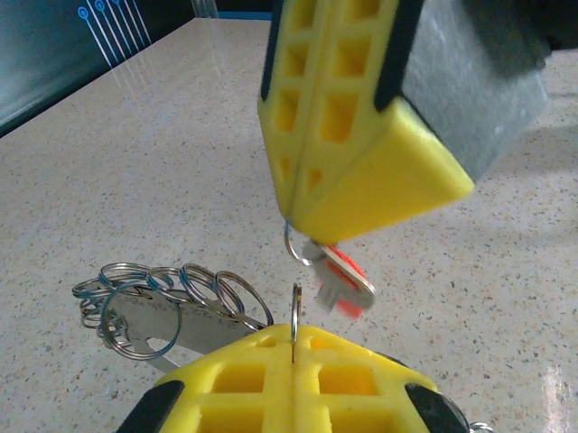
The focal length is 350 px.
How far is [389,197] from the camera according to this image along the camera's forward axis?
76mm

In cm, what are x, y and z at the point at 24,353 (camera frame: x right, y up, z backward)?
(-19.7, -10.3, -26.0)

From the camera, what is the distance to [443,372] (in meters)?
0.215

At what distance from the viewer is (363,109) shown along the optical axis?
0.066 m

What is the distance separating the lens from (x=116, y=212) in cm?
35.5

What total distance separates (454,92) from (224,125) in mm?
402

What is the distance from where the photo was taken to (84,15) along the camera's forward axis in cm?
57.9

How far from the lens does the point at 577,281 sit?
0.798 ft

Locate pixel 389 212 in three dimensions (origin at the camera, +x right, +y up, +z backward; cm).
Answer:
(2.3, 0.1, -8.1)

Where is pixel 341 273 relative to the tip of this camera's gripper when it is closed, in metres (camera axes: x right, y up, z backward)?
(0.014, 0.018, -0.006)

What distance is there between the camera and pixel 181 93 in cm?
51.9

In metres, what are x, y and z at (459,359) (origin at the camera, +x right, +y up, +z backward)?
(0.107, -0.090, -0.218)

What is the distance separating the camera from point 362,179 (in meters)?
0.071

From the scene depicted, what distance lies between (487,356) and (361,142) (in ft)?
0.699

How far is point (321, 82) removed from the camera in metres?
0.077

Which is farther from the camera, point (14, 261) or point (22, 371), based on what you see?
point (14, 261)

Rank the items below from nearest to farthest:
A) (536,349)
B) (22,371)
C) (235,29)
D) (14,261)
1. (536,349)
2. (22,371)
3. (14,261)
4. (235,29)

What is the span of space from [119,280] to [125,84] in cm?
55.5

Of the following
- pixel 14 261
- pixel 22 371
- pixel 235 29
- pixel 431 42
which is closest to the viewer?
pixel 431 42

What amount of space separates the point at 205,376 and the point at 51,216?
38.0 centimetres

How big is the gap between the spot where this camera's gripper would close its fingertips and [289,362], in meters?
0.023

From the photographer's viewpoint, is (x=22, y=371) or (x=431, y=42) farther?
(x=22, y=371)

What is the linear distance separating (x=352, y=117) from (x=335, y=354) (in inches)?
1.99

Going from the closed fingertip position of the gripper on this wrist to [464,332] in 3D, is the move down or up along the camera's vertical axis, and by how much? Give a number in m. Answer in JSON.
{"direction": "down", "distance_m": 0.042}

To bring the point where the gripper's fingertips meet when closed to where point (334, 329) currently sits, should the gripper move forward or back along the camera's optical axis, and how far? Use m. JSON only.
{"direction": "forward", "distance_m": 0.149}

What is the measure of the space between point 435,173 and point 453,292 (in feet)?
0.683
